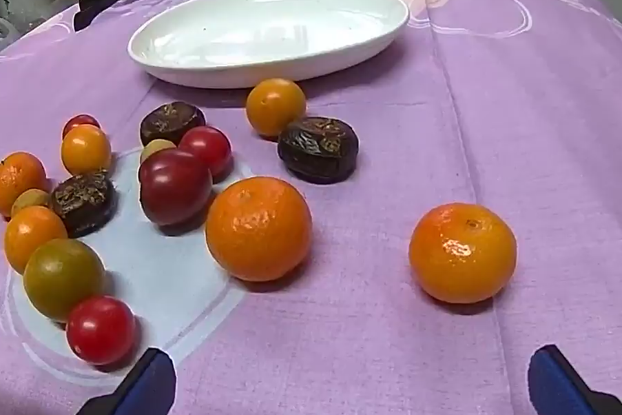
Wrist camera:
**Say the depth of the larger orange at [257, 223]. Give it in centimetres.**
16.2cm, roughly.

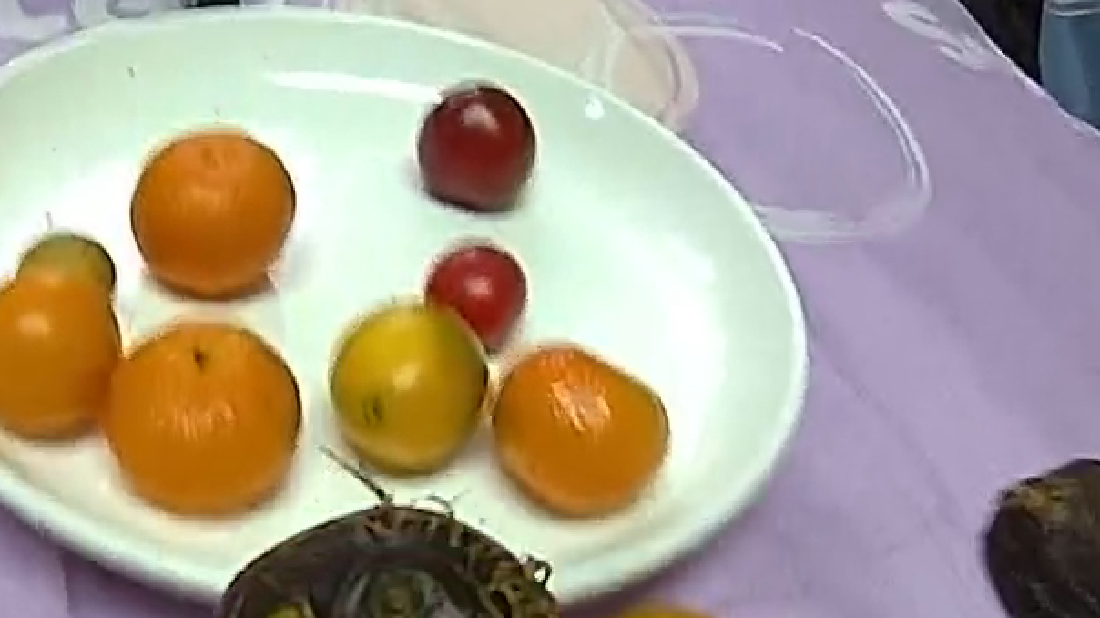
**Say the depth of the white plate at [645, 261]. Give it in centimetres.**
34.8cm, roughly.

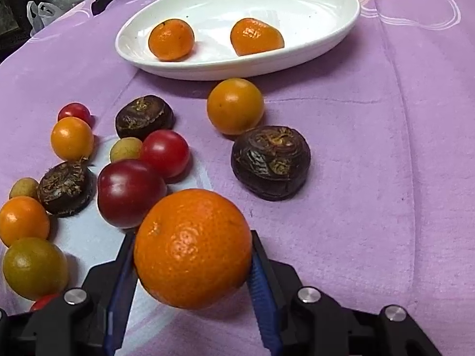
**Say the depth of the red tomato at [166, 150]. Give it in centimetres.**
17.5cm, roughly.

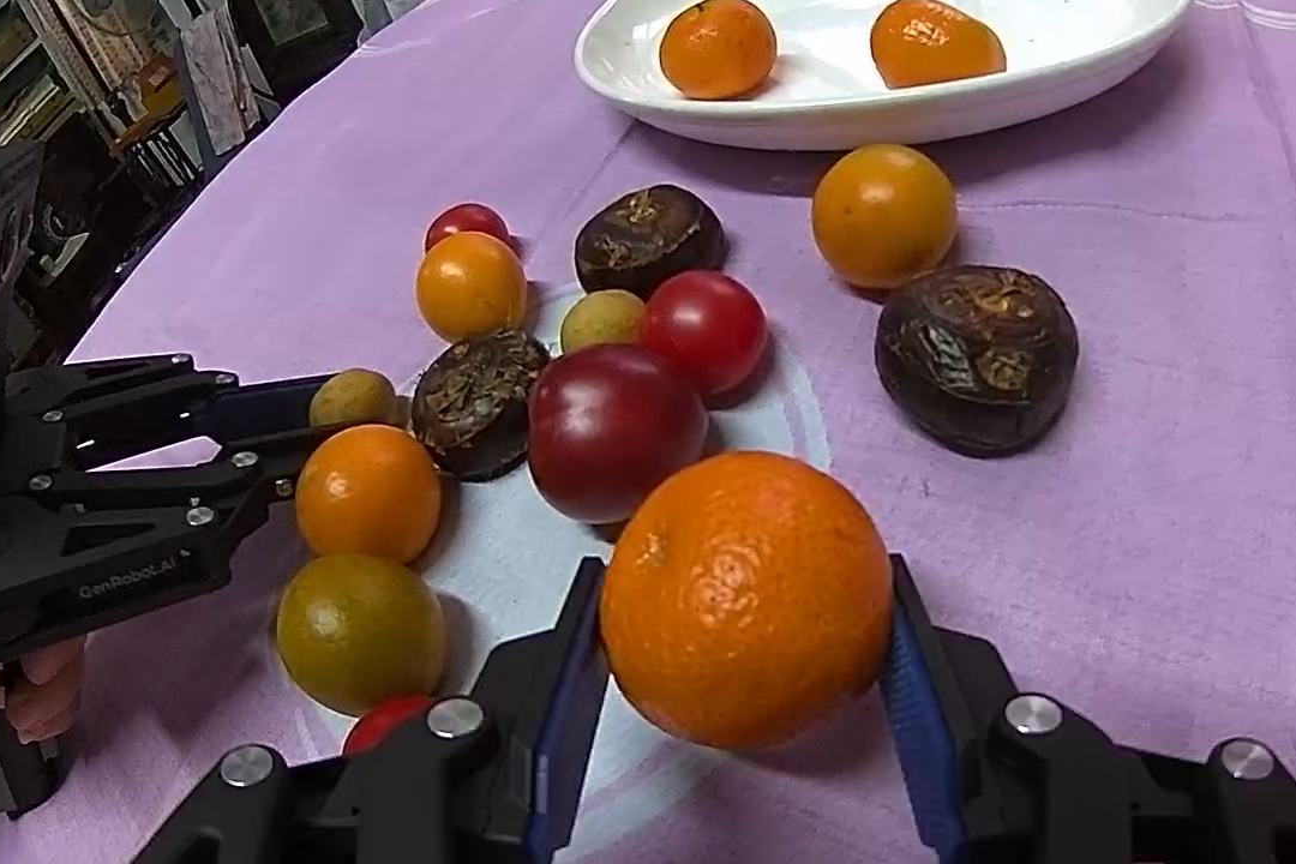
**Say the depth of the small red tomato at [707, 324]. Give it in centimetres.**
16.7cm, roughly.

